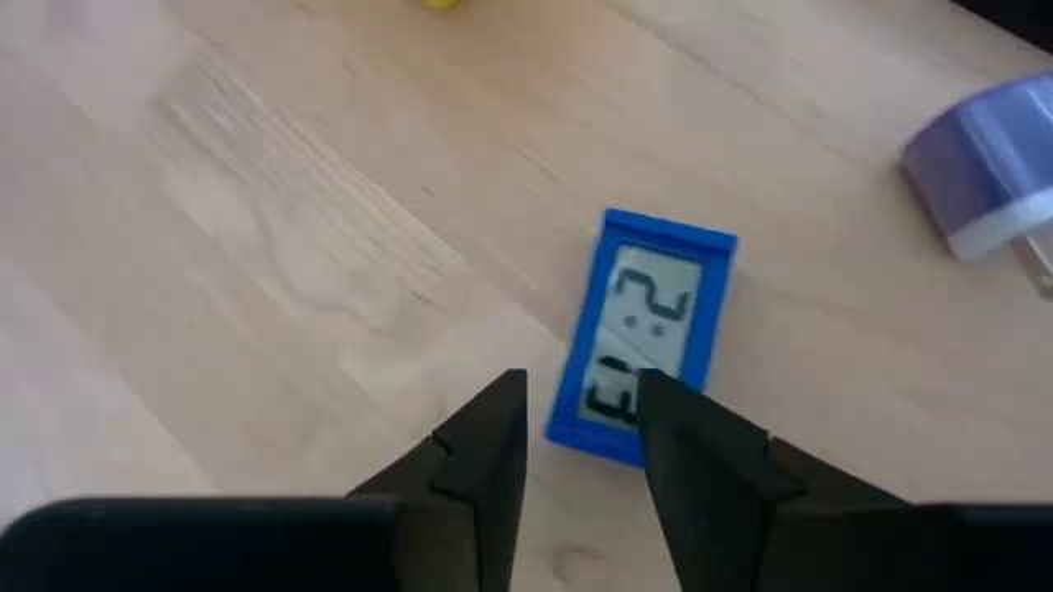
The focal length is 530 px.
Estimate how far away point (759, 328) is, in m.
0.143
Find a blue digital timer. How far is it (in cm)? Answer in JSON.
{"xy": [647, 336], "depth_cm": 12.8}
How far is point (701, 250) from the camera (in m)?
0.131
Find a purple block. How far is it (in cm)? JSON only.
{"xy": [979, 165], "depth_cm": 12.4}
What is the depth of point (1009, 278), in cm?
13.9
